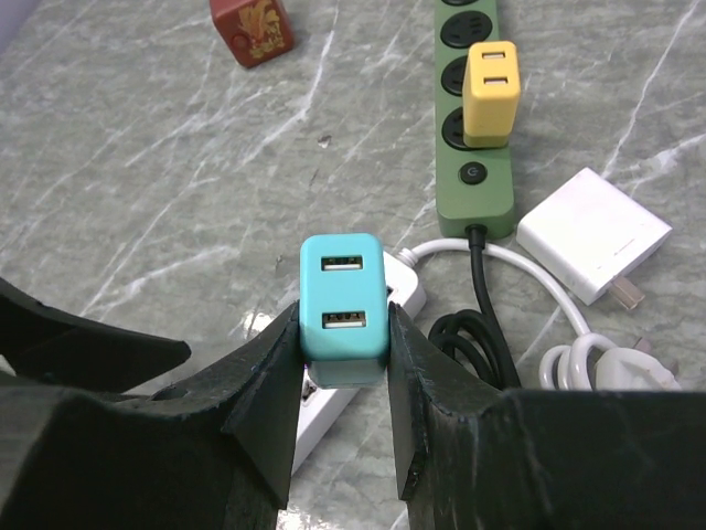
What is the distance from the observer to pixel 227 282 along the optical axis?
0.318m

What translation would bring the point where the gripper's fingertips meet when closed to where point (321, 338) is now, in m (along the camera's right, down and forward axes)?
(-0.006, 0.003, -0.024)

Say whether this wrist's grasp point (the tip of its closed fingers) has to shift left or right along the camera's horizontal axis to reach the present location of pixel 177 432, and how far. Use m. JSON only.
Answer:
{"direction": "left", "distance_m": 0.017}

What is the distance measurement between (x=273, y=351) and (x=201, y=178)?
301 millimetres

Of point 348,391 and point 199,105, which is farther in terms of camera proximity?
point 199,105

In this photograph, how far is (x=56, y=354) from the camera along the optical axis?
0.224 m

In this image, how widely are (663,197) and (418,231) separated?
0.148 meters

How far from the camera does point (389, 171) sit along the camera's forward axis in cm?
31.8

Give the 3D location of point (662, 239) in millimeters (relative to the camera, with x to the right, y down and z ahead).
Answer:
(158, -12, 225)

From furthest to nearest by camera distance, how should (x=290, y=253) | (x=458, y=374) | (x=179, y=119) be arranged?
1. (x=179, y=119)
2. (x=290, y=253)
3. (x=458, y=374)

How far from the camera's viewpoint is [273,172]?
1.138 ft

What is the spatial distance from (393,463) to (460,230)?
141 mm

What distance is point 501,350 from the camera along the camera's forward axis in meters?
0.222

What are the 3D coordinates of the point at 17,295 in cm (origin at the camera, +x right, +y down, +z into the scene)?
(-17.1, 1.6, 21.3)

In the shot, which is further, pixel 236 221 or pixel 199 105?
pixel 199 105

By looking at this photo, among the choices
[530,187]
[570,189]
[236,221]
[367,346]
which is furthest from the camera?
[236,221]

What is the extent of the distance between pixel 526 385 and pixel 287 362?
6.65 inches

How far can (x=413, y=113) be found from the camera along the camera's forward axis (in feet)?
1.094

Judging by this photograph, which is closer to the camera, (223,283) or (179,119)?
(223,283)

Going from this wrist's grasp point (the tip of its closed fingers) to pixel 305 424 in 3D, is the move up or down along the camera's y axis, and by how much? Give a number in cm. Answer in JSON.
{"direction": "down", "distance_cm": 6.8}

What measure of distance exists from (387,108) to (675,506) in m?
0.342

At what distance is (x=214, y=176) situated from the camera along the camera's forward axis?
0.363 meters

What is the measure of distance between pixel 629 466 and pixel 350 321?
0.330 ft

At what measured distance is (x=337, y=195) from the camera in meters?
0.321

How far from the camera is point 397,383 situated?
12.0cm

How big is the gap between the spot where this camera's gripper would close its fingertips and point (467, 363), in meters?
0.118

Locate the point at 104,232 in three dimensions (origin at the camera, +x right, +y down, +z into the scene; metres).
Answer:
(-0.223, -0.026, 0.372)
